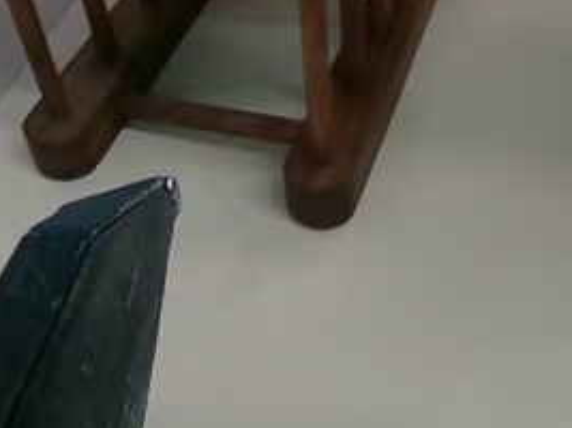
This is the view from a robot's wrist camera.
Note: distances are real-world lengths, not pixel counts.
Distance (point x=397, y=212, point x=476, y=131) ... 4.7 cm.
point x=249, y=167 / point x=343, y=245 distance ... 4.7 cm.
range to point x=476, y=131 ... 29.2 cm.
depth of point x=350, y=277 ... 25.6 cm.
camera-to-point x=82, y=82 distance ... 30.7 cm.
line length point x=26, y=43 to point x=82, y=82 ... 3.8 cm.
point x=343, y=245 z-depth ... 26.5 cm.
